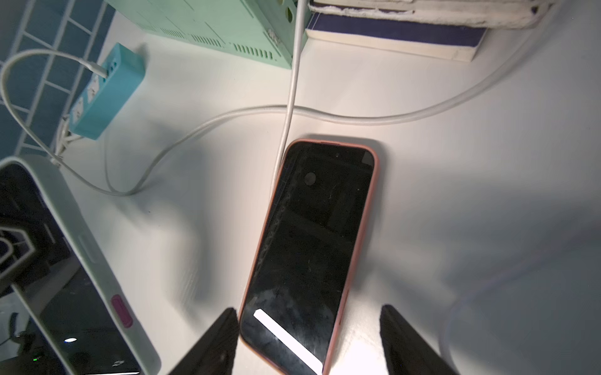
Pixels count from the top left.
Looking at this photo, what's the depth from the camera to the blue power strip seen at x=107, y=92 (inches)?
12.4 in.
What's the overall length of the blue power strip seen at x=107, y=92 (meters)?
Looks like 0.154 m.
